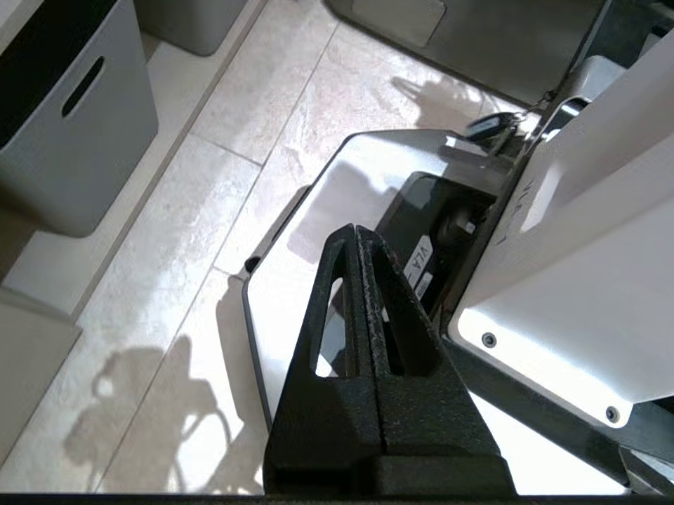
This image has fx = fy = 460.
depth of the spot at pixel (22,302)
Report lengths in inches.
19.0 inches.
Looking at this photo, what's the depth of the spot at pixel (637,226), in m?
0.180 metres.
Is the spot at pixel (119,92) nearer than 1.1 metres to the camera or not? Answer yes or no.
Yes.
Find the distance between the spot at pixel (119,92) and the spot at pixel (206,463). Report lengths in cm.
54.8 centimetres.
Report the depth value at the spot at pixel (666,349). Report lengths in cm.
23.5 centimetres.
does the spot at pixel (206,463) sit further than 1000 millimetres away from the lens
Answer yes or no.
No.
